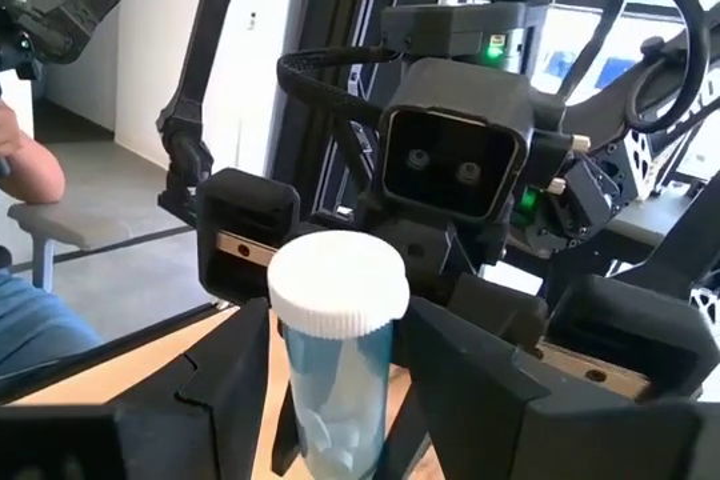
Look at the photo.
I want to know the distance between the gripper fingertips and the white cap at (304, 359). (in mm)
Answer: Approximately 19 millimetres.
